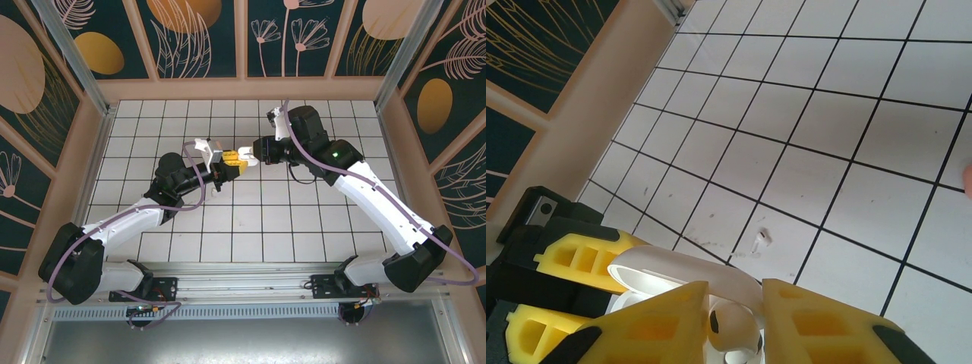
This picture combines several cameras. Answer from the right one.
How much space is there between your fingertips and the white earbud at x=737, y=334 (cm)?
1 cm

